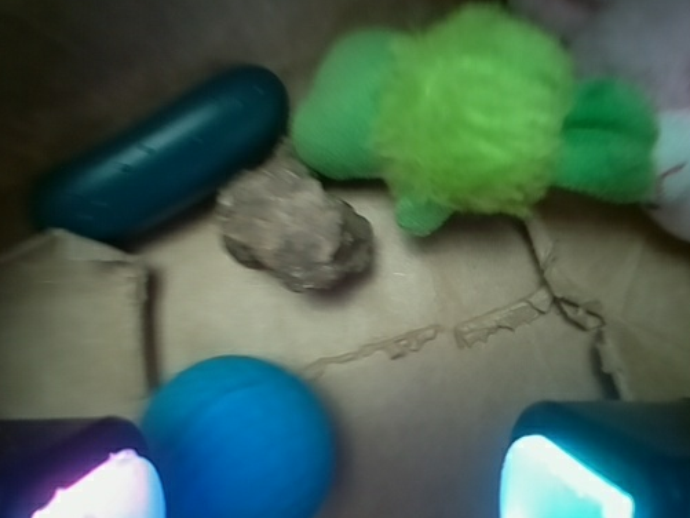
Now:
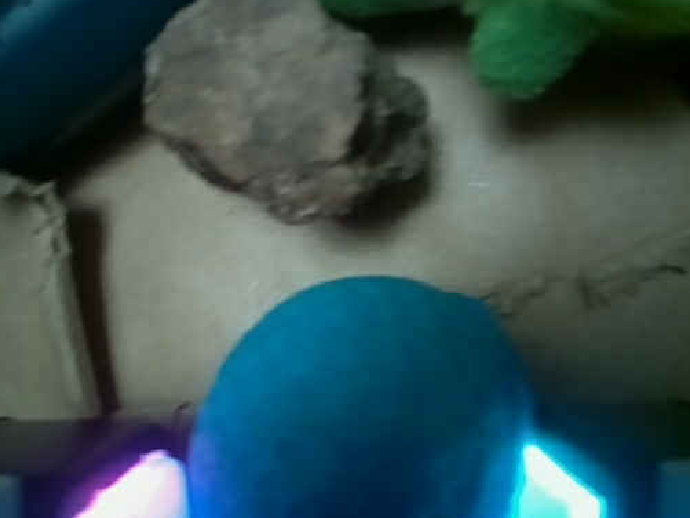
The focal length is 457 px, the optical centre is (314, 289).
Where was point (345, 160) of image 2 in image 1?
[330, 263]
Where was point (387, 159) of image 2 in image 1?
[350, 261]
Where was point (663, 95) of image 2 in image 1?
[503, 231]
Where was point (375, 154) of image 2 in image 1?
[344, 259]
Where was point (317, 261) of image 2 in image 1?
[302, 314]
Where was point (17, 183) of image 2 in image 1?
[122, 255]
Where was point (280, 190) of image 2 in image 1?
[295, 275]
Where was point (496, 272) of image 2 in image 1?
[408, 325]
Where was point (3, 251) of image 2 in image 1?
[90, 294]
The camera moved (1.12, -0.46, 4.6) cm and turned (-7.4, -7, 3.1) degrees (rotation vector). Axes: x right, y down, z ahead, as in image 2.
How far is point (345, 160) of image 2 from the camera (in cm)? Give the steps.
Match in image 1: (330, 263)
Lens distortion: small
Without the rotation = (330, 263) rotated by (7.4, 7, -3.1) degrees = (384, 200)
Shift in y = 200 − 160 = 40 px
Pixels from centre = 200 − 289 = -89 px
Depth = (focal length × move down − pixels from centre × move ahead) ÷ shift = (457 × (-0.46) − (-89) × 4.6) ÷ 40 = (-210.22 − (-409.4)) ÷ 40 = 199.18 ÷ 40 = 5.0 cm
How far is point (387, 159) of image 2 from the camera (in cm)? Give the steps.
Match in image 1: (350, 261)
Lens distortion: small
Without the rotation = (350, 261) rotated by (7.4, 7, -3.1) degrees = (405, 196)
Shift in y = 196 − 159 = 37 px
Pixels from centre = 196 − 289 = -93 px
Depth = (focal length × move down − pixels from centre × move ahead) ÷ shift = (457 × (-0.46) − (-93) × 4.6) ÷ 37 = (-210.22 − (-427.8)) ÷ 37 = 217.58 ÷ 37 = 5.9 cm
